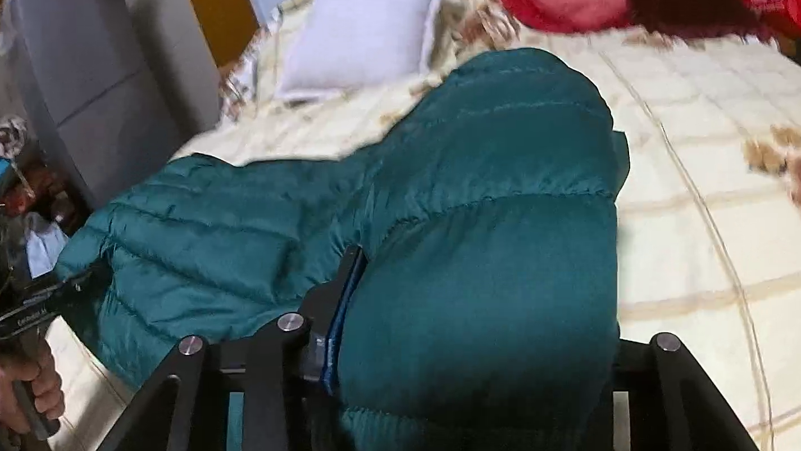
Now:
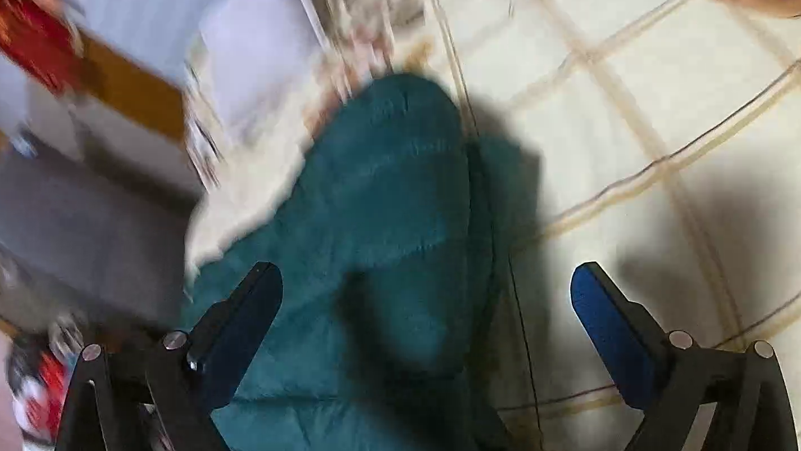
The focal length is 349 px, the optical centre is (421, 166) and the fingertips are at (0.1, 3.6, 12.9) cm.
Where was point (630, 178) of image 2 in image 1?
[717, 292]
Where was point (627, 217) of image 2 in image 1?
[711, 321]
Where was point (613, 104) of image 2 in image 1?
[710, 239]
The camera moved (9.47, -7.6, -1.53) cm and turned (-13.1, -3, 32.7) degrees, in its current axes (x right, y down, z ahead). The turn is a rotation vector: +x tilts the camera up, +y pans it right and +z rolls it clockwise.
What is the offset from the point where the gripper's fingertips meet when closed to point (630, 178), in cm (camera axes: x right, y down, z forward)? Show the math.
Same point in image 1: (717, 292)
Lens distortion: too large to triangulate
Depth by eye ≈ 16.2 cm
Right of the camera ≈ 11.2 cm
Down from the camera ≈ 0.6 cm
From the fingertips = (right, down, depth) − fingertips = (11.2, 0.6, 16.2) − (0.1, 3.6, 12.9) = (11.1, -3.0, 3.3) cm
Between the fingers? no
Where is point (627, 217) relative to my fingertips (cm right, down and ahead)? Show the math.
Same point in image 1: (711, 321)
Lens distortion: too large to triangulate
Depth by eye ≈ 15.5 cm
Right of the camera ≈ 10.6 cm
Down from the camera ≈ 2.6 cm
From the fingertips = (right, down, depth) − fingertips = (10.6, 2.6, 15.5) − (0.1, 3.6, 12.9) = (10.5, -1.0, 2.6) cm
Between the fingers? no
